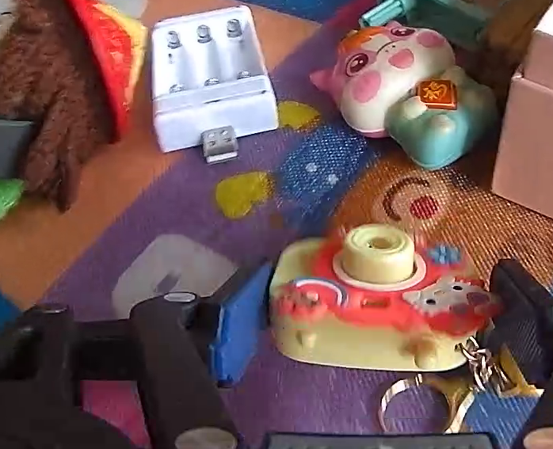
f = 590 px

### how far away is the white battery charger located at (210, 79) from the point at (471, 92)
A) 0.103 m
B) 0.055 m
A)

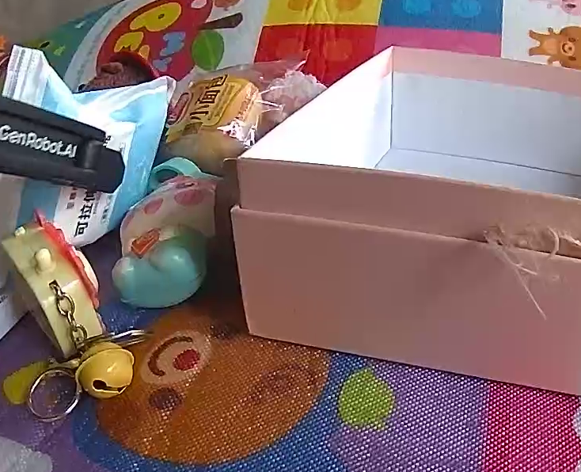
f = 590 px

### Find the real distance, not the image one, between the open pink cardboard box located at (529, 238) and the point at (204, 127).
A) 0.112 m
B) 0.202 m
B)

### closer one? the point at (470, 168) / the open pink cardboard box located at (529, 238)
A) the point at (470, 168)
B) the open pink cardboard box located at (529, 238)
B)

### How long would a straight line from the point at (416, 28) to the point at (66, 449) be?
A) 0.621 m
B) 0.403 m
B)

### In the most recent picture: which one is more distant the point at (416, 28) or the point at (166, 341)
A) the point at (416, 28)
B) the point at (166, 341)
A)

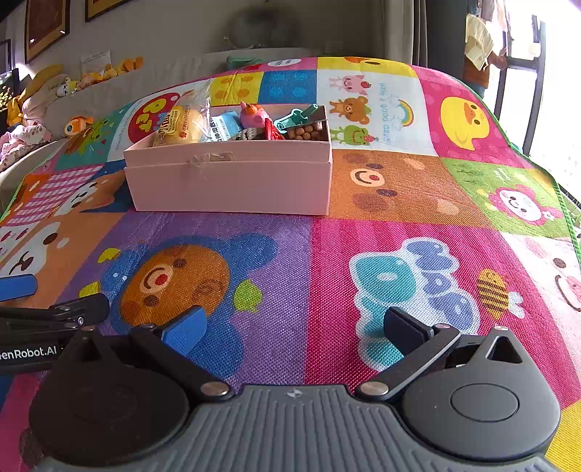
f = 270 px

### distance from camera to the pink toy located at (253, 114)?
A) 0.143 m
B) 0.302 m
B)

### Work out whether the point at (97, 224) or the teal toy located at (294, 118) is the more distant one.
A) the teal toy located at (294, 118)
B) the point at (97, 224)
A)

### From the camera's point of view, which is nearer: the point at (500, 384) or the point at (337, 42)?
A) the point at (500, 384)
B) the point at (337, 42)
A)

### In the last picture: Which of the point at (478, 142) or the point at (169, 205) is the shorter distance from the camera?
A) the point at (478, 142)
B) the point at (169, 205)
B)

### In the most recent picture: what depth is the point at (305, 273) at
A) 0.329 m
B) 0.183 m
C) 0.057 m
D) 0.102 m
B)

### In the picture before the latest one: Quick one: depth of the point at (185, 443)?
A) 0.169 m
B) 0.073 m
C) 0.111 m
A)

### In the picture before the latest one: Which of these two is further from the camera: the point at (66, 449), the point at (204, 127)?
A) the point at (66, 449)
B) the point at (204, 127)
B)

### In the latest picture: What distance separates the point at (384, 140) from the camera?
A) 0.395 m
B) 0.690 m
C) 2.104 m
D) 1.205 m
A)

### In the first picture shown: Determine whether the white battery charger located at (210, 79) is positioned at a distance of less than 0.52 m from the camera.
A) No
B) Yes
B)

